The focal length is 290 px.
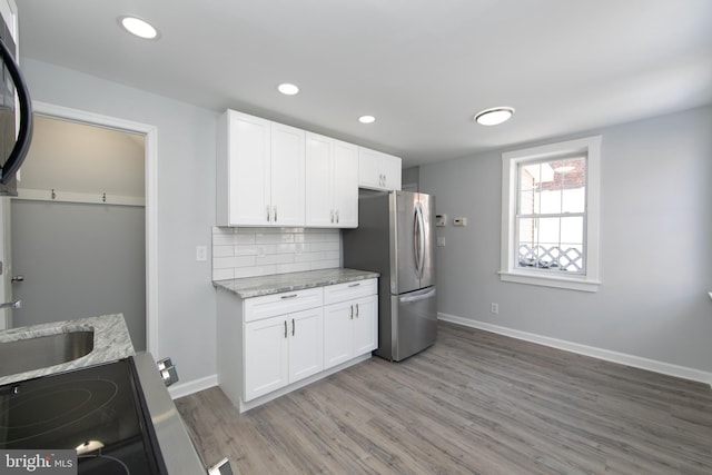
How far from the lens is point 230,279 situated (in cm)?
261

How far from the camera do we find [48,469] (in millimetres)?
506

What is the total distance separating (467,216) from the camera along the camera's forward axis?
4.08 metres

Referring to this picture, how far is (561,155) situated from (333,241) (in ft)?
9.24

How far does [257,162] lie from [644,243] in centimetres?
367

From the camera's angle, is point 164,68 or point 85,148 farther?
point 85,148

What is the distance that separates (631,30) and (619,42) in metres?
0.10

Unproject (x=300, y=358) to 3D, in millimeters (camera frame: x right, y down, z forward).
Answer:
(-461, 1015, 2453)

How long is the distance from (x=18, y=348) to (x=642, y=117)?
4555mm

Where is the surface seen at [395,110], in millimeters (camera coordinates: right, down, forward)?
(346, -1110, 2564)

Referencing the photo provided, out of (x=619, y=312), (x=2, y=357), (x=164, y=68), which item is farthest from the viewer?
(x=619, y=312)

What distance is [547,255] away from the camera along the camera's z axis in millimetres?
3508

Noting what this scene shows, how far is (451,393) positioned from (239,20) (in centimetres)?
293

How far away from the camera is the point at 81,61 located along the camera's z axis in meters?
1.83

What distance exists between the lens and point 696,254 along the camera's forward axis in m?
2.56

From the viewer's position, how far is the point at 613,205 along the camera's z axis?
2.95 m

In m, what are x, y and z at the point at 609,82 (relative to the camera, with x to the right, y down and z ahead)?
(1.80, -1.10, 2.09)

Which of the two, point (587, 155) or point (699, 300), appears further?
point (587, 155)

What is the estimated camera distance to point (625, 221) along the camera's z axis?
2889mm

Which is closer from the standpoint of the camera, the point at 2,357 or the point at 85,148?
the point at 2,357

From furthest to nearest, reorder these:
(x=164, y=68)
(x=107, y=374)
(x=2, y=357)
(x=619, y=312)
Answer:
(x=619, y=312) → (x=164, y=68) → (x=2, y=357) → (x=107, y=374)

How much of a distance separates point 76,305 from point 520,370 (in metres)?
4.23

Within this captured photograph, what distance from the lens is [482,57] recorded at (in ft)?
5.86
